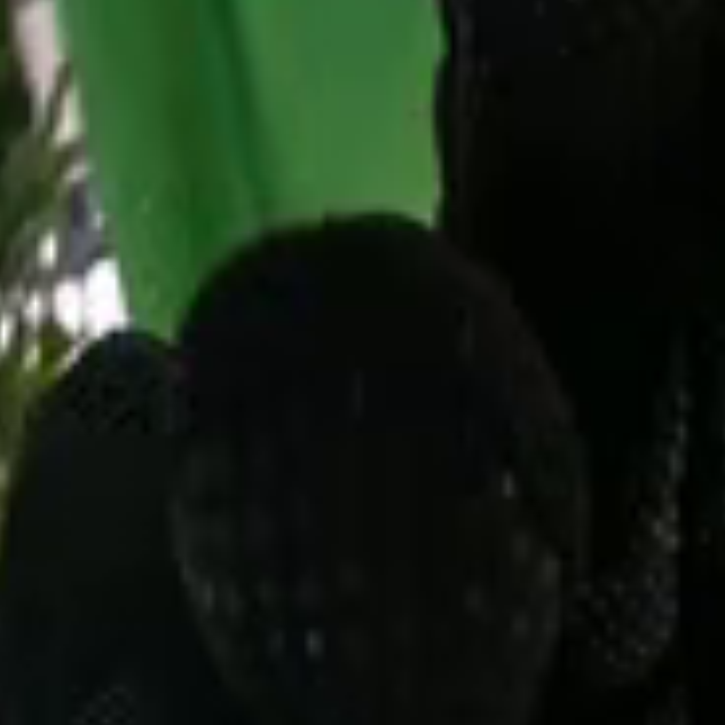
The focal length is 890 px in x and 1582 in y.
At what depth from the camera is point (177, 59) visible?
1.419 m

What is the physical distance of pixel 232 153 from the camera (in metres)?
1.448

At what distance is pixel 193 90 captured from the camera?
143.2cm

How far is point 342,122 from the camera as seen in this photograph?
1.346m

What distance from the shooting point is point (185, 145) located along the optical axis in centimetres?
143.3

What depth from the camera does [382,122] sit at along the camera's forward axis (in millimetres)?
1325

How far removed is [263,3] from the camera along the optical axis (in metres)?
1.368

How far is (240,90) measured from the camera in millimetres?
1404

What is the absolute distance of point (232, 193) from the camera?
145.8 cm
